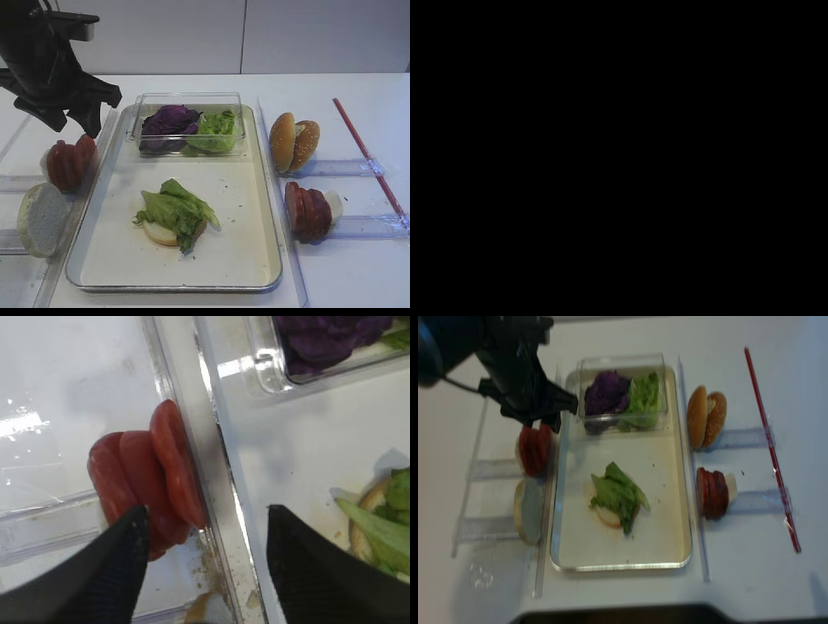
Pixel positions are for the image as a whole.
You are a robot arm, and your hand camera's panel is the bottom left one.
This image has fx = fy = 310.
Would the hand remain short of the tomato slices @ (x=150, y=485) following a 2cm forward move along its axis? Return a boolean.
true
what sideways move puts the gripper in line with the tomato slices @ (x=150, y=485)? Round it.
left: 3cm
